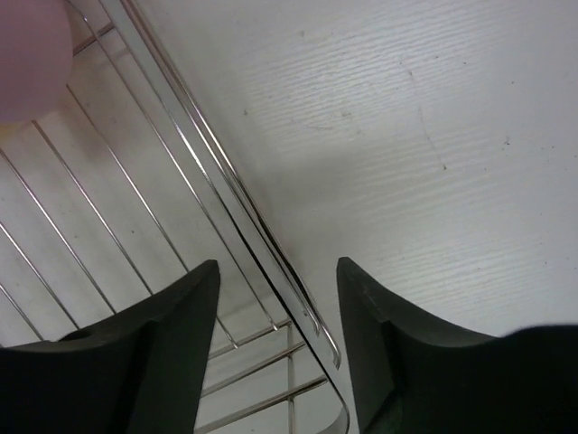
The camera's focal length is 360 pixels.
Question: What's the distance to the point at 312,45 from the camera position?
Answer: 20.3 cm

Question: camera to the point at 35,111 distance pls
Answer: 16.2 cm

Question: Please verify whether the lens is less than 40 cm from the point at 160,83.
Answer: yes

Question: Relative to the camera, is the point at 140,93 nearer than the point at 218,405?
Answer: yes

Question: How far away does the point at 20,169 sit from the point where this was shot?
Answer: 23.5 cm

Question: Work out how far the point at 363,200 is from the camera's viewpoint.
Answer: 22.1 cm

